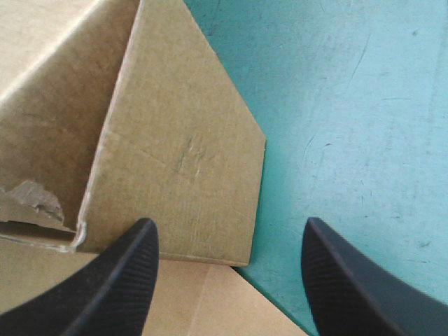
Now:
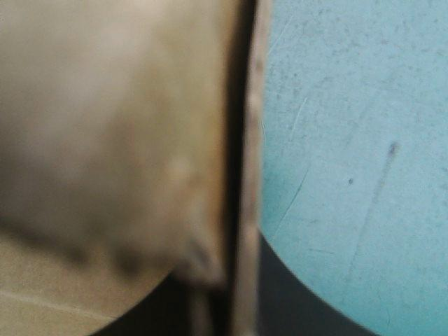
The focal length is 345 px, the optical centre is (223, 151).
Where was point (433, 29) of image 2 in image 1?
out of view
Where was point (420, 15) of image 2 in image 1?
out of view
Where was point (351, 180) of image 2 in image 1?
[417, 32]
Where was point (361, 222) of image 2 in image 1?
[436, 66]
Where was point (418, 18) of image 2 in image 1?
out of view
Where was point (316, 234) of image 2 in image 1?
[389, 85]
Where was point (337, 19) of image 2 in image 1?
out of view
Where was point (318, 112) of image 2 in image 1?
out of view
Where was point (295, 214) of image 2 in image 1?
[364, 71]
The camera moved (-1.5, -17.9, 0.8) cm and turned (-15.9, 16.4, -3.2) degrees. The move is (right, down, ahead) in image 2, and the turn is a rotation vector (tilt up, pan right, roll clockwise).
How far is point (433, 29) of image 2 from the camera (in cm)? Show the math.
In image 1: out of view, so can't triangulate
Estimated depth: about 25.3 cm
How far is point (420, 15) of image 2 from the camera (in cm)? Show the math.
In image 1: out of view, so can't triangulate
Estimated depth: about 25.3 cm
